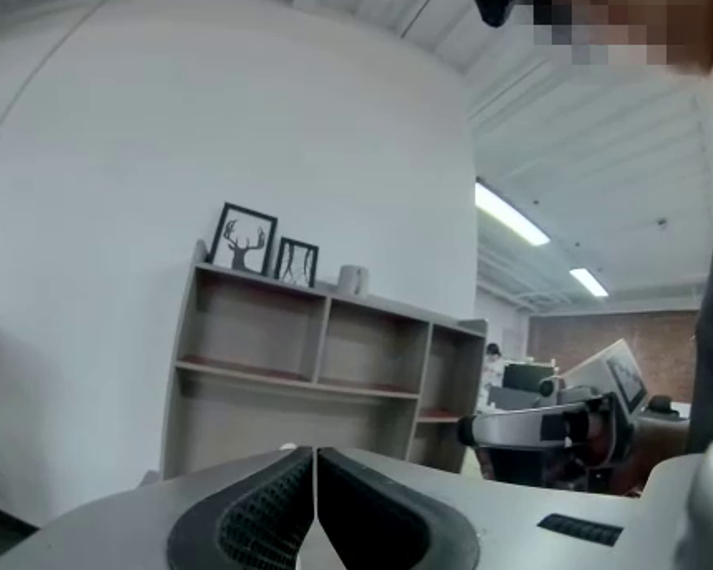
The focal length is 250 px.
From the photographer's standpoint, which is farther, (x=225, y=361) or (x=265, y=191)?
(x=265, y=191)

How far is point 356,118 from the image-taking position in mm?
902

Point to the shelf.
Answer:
(319, 376)

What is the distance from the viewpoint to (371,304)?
627 mm

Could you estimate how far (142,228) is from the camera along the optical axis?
0.524 meters

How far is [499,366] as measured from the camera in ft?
10.536

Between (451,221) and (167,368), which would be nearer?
(167,368)

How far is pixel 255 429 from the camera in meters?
0.558

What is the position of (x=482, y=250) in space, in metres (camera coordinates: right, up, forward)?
(1.706, 0.497, 3.360)

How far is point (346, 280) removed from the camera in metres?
0.656

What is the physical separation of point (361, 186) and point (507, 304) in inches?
190.81

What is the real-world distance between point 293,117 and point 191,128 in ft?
1.094

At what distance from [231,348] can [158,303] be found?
225 millimetres

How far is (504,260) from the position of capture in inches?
138.40

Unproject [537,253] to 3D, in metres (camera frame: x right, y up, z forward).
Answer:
(2.556, 0.506, 3.313)

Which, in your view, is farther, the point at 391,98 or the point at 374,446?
the point at 391,98

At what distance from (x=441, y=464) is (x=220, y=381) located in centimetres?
80.0

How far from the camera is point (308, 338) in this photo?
2.089 feet
